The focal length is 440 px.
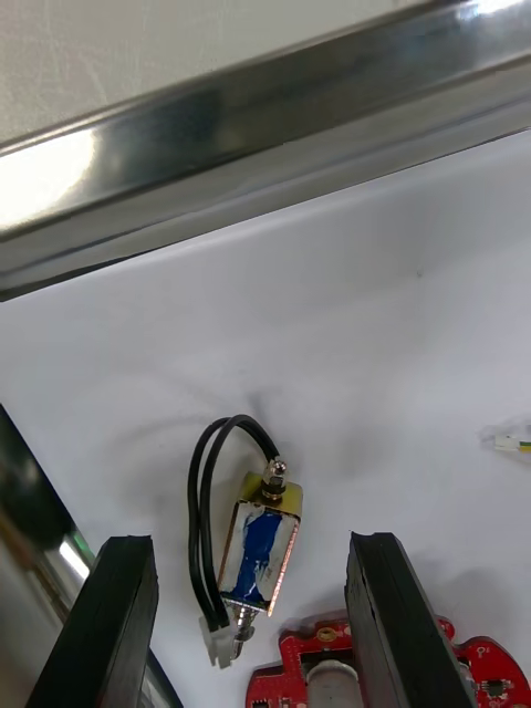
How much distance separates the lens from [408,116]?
0.070m

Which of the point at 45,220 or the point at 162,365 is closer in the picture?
the point at 45,220

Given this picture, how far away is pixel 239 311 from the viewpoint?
10.0cm

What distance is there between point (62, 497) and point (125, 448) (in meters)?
0.021

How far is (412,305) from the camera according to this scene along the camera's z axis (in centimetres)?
10.6

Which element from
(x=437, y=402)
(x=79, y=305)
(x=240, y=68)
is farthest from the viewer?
(x=437, y=402)

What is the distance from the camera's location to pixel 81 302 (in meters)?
0.095

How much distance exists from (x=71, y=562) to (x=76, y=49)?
118 millimetres

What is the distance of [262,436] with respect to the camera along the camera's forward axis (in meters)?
0.108

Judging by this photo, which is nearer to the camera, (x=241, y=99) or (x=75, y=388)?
(x=241, y=99)

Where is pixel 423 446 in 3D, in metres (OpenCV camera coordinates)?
(0.046, 0.028, 0.119)

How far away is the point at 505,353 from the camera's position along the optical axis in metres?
0.114

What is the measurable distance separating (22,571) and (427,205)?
0.416 feet

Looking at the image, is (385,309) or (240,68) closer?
(240,68)

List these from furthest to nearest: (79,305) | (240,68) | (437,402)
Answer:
(437,402), (79,305), (240,68)

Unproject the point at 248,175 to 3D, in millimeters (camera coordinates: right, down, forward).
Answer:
(-1, -27, 71)

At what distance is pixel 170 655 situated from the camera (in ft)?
0.425

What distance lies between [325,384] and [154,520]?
0.057 m

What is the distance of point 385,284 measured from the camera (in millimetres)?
103

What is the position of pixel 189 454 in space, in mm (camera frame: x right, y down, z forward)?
(-16, 28, 109)

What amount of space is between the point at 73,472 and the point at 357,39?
0.106m

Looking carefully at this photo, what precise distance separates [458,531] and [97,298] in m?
0.122

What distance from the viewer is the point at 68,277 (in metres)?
0.092
